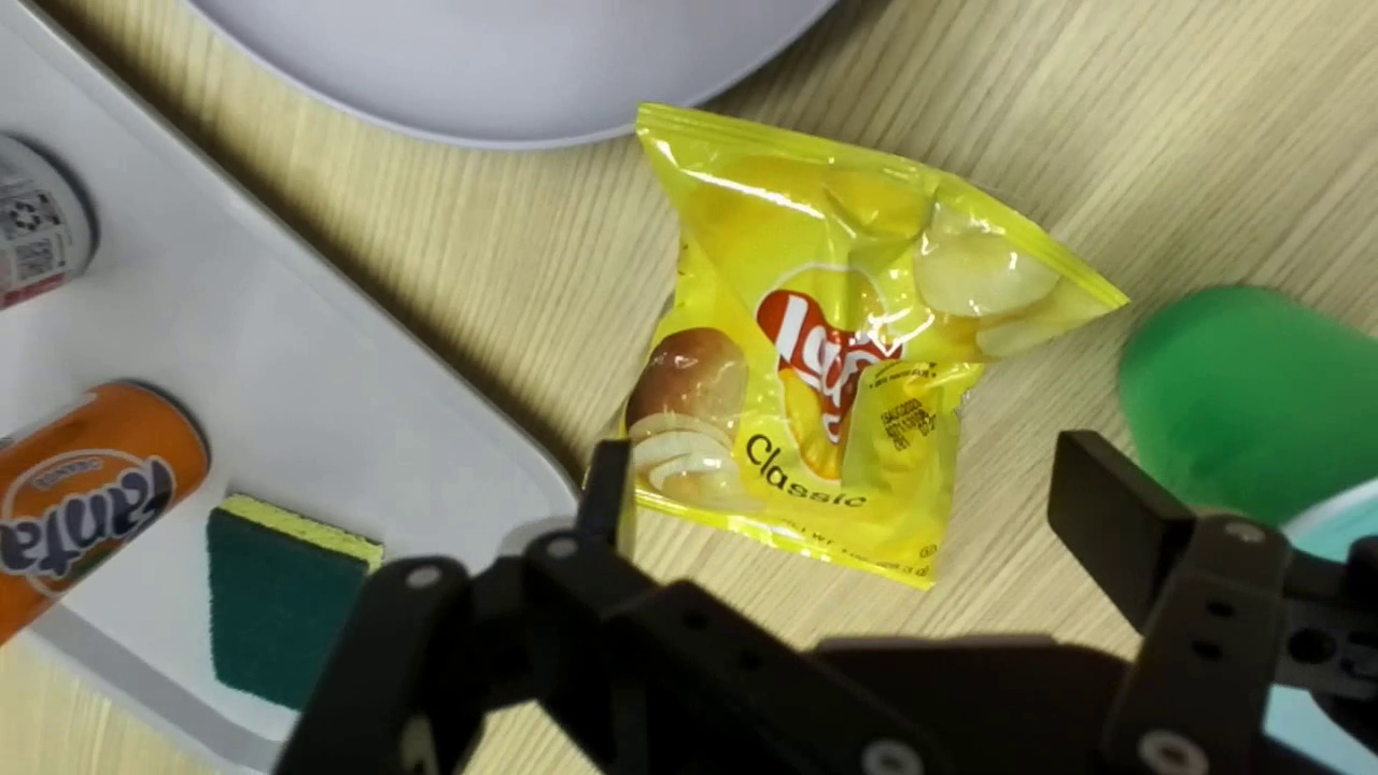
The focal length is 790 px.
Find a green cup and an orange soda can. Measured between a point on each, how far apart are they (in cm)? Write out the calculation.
Green cup: at (1246, 372), depth ~ 18.9 cm
Orange soda can: at (108, 461), depth ~ 28.6 cm
Difference in the image plane ~ 34.5 cm
Depth difference = 28.6 - 18.9 = 9.7 cm
Straight-line distance = sqrt(difference in the image plane**2 + depth difference**2) = sqrt(34.5**2 + 9.7**2) = 35.8 cm
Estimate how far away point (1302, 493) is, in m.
0.151
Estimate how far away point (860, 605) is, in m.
0.310
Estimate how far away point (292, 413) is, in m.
0.314
